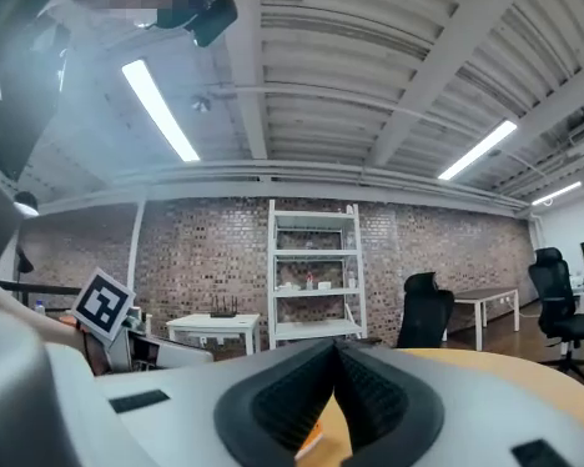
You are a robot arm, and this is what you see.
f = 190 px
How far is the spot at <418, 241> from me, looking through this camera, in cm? 264.7 centimeters
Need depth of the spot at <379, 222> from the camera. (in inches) 108.0 inches
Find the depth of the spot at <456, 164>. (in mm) 1633 millimeters
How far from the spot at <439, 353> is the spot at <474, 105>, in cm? 261.5 centimeters
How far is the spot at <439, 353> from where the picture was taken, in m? 0.542 meters
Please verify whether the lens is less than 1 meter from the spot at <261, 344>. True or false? false
